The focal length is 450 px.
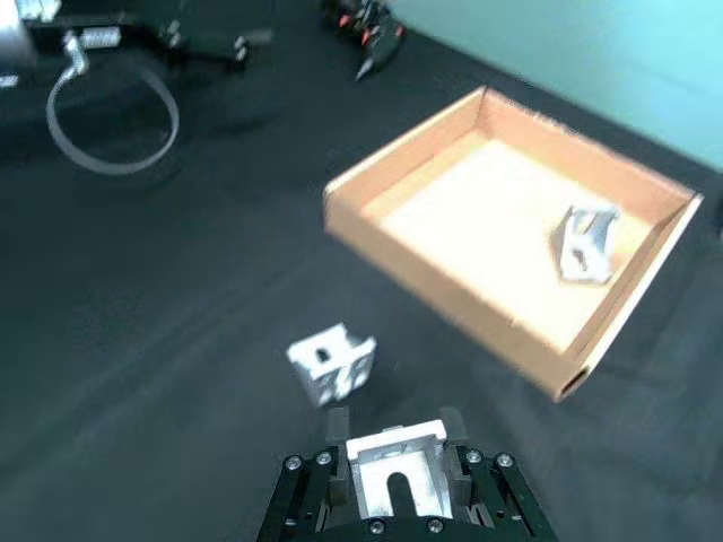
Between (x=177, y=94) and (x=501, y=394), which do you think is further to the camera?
(x=177, y=94)

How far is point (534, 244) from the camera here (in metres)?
0.342

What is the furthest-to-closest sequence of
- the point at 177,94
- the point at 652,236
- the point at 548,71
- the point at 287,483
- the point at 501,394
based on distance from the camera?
the point at 548,71, the point at 177,94, the point at 652,236, the point at 501,394, the point at 287,483

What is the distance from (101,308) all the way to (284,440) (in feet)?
0.482

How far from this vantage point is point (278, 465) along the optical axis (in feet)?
0.761

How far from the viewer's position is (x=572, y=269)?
0.325 metres

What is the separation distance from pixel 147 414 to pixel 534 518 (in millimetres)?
207

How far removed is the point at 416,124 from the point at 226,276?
24.4cm

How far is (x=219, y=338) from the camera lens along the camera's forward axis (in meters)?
0.275

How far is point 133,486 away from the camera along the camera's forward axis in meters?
0.221

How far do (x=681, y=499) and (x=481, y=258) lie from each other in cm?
18.2

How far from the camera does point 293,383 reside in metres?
0.260

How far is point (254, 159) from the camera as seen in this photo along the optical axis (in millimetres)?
381

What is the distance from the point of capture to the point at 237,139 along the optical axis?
39.7 centimetres

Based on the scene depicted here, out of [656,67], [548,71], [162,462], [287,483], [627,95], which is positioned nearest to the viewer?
[287,483]

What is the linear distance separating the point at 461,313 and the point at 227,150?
24.5 cm

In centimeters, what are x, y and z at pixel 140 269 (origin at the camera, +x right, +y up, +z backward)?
(-15.0, 0.2, -30.2)

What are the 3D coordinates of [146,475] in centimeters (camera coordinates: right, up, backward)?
(-10.9, -10.4, -22.4)

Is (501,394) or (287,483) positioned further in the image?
(501,394)

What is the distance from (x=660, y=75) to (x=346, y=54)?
1.557 feet

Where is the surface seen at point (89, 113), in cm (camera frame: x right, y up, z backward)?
(-24.6, 14.4, -40.0)

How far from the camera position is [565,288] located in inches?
12.53

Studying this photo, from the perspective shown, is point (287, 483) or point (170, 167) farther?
point (170, 167)
